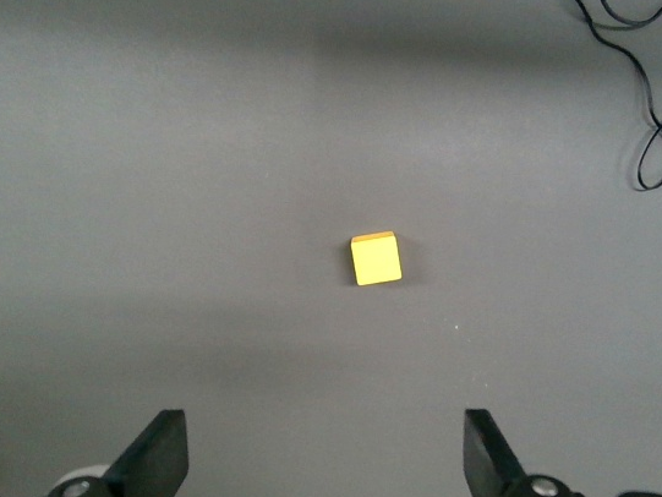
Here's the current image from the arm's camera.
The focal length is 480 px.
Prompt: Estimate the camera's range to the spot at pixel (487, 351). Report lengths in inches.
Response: 23 in

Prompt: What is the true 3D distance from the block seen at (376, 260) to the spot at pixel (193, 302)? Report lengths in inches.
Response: 10 in

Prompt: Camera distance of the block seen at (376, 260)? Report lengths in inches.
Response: 21 in

